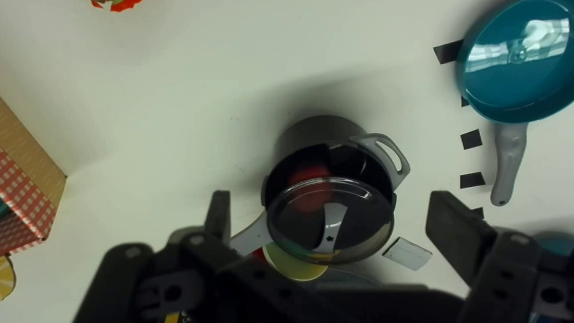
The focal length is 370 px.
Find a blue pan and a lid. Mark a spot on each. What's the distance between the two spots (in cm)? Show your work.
Blue pan: at (515, 61), depth ≈ 33.8 cm
Lid: at (331, 216), depth ≈ 31.0 cm
Offset in the image plane ≈ 22.4 cm
Depth offset = 33.8 − 31.0 = 2.8 cm
Distance = √(offset in the image plane² + depth offset²) = √(22.4² + 2.8²) = 22.6 cm
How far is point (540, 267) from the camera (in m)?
0.105
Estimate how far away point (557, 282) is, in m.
0.111
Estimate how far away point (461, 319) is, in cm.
7.4
